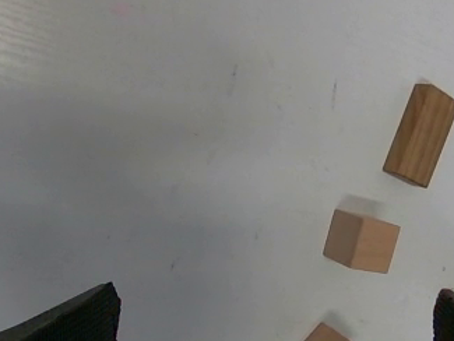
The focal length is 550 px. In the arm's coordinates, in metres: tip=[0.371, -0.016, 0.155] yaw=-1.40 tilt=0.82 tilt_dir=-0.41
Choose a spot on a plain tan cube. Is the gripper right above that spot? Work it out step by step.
Plain tan cube: pixel (362, 241)
Going straight down, the gripper lands at: (134, 208)
Error right in the image ≈ 0.123 m
Error up in the image ≈ -0.025 m
Image right, in the arm's axes = (cos(yaw), sin(yaw)) = (cos(-1.40), sin(-1.40)) = (0.170, -0.985)
Image up, in the arm's axes = (-sin(yaw), cos(yaw)) = (0.985, 0.170)
Move = error right × image right + error up × image up = 0.123 × (0.170, -0.985) + (-0.025) × (0.985, 0.170) = (-0.004, -0.125) m
New position = tip + move = (0.371, -0.016) + (-0.004, -0.125) = (0.367, -0.141) m
Distance to move = √((-0.004)² + (-0.125)²) = 0.125 m
Lined up (within 0.02 m)? 0.125 ≥ 0.02, so no
